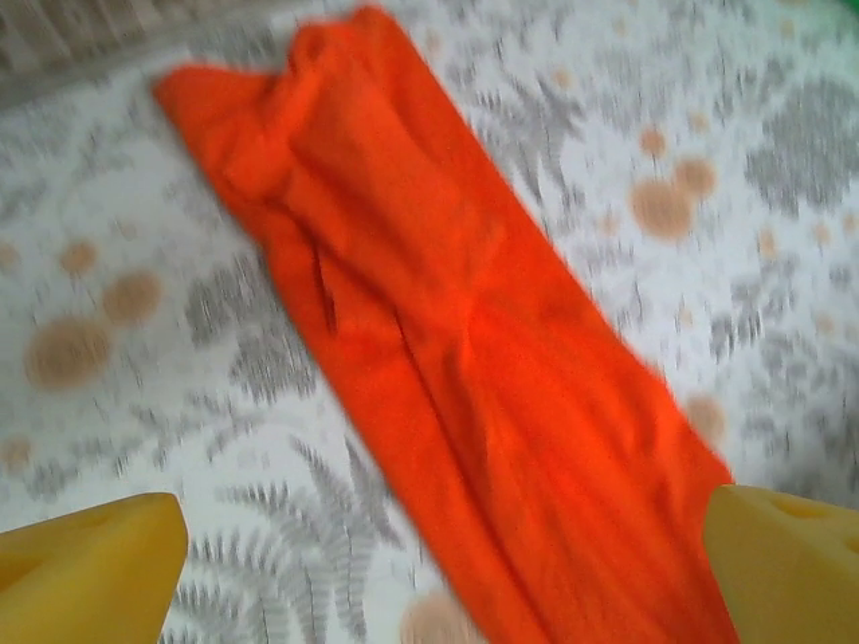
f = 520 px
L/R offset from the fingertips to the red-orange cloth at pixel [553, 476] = Right by 6 cm.
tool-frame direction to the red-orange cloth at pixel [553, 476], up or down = Down.
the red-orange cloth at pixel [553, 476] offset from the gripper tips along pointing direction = 14 cm.
